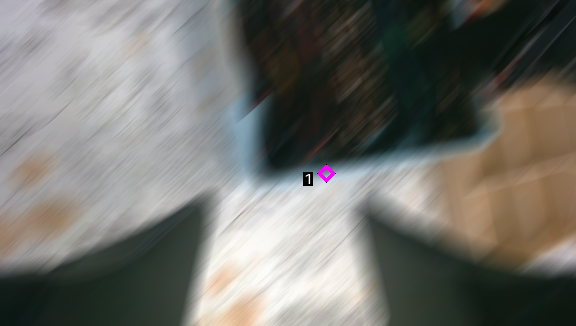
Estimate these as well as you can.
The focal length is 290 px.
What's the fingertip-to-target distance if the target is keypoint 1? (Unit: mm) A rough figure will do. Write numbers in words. eighty-six millimetres
